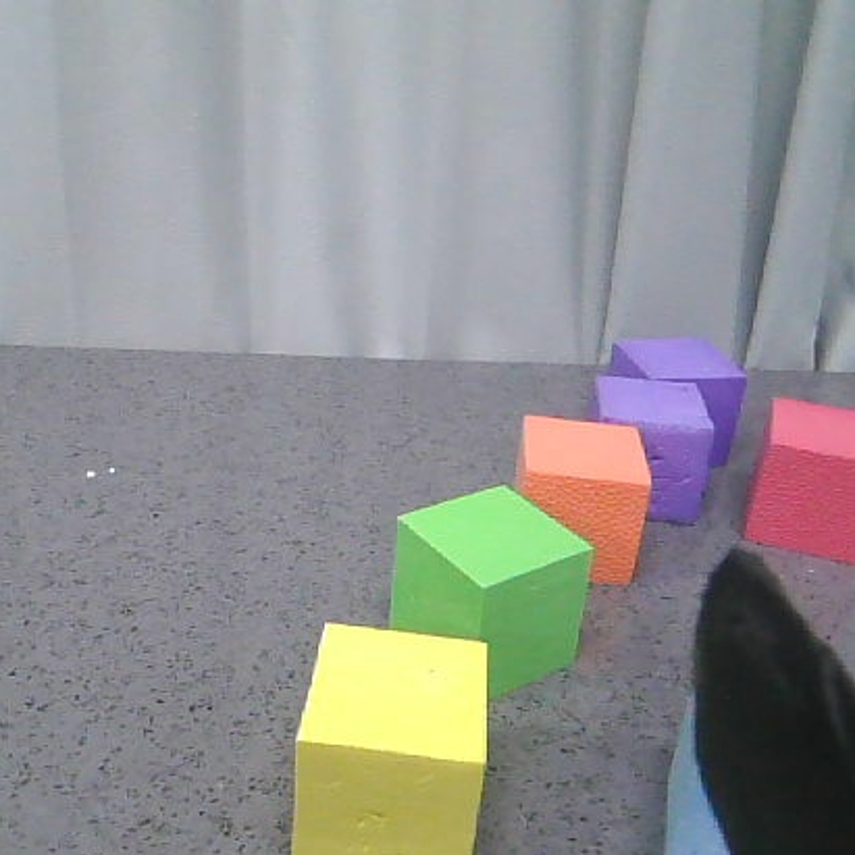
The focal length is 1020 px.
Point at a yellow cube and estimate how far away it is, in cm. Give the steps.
Position in the image: (394, 727)
Edges: (296, 744), (483, 771)
Apparent size = sqrt((483 - 296)^2 + (771 - 744)^2) = 189 px
Real size: about 5.9 cm
Depth = focal length * real size / apparent size = 1020 * 5.9 / 189 = 31.8 cm
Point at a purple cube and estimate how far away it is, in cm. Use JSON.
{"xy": [670, 358], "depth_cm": 61.6}
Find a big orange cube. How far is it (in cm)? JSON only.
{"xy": [583, 469], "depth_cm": 49.1}
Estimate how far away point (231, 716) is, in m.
0.417
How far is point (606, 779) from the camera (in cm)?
39.7
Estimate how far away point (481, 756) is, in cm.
31.9
